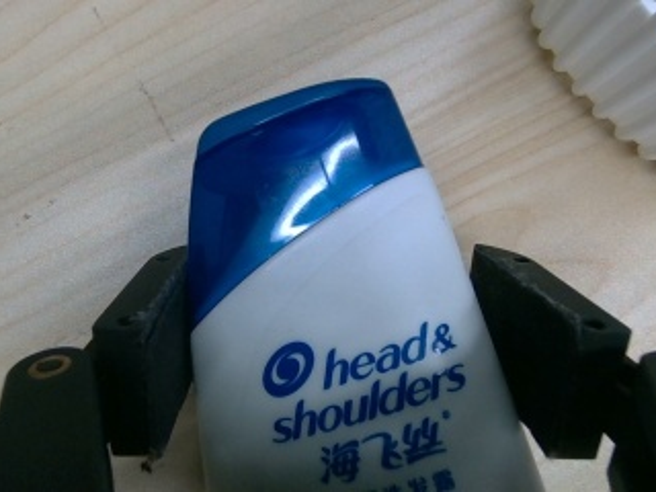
Which one is more in the foreground, pixel 80,306 or the shampoo bottle at 345,308?
shampoo bottle at 345,308

is pixel 370,27 more distant from the lens than pixel 398,470
Yes

Find which of pixel 394,331 and pixel 1,218 lies farther from the camera.
pixel 1,218

camera to pixel 165,335 distance pls
(in centimeters) No need to be exact. Number only.
7

